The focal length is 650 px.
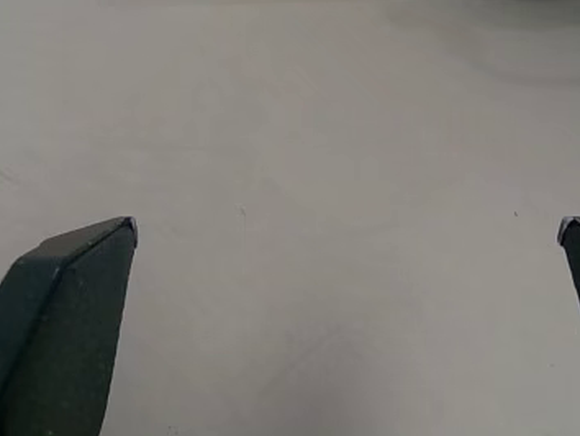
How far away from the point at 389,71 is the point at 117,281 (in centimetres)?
19.1

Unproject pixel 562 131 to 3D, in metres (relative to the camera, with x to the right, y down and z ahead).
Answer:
(0.105, -0.033, 0.248)

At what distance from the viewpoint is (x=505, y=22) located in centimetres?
28.8

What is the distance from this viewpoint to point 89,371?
0.266 ft

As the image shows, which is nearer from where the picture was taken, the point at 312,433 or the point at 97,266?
the point at 97,266

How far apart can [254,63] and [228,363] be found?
0.422 feet

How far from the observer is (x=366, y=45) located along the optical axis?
0.888 feet

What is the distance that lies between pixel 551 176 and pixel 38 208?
0.177 m

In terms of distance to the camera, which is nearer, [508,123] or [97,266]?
[97,266]

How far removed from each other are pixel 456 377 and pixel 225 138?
11.2 centimetres

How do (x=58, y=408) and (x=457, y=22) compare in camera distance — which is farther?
(x=457, y=22)

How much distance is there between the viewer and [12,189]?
0.685ft

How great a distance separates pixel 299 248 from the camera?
20.5 cm

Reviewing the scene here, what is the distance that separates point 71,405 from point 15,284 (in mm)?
15

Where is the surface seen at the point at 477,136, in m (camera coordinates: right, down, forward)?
(0.071, -0.031, 0.243)

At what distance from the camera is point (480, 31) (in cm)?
28.2

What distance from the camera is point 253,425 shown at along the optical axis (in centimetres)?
16.8

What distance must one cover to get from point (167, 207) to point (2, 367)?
151mm

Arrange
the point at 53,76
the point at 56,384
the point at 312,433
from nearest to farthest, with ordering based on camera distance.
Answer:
the point at 56,384, the point at 312,433, the point at 53,76

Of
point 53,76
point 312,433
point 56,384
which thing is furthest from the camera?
point 53,76

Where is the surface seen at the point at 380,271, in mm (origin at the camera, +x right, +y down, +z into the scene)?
(28, 16, 202)

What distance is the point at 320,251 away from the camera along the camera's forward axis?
204mm

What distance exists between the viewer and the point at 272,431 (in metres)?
0.168
